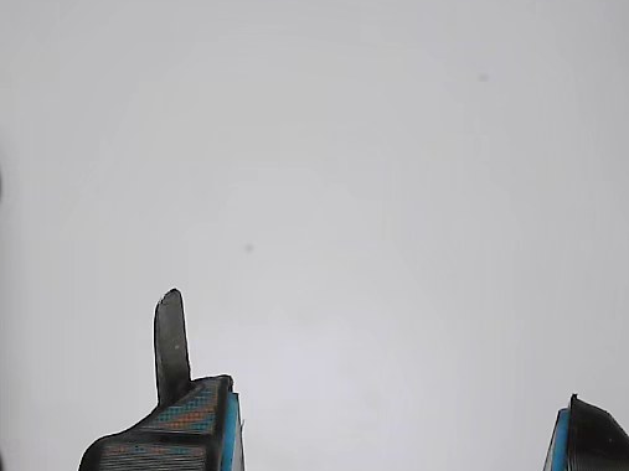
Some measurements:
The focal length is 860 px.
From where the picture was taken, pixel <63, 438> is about twenty-seven centimetres away.
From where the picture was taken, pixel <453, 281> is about thirty centimetres away.
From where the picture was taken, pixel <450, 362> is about twenty-nine centimetres away.
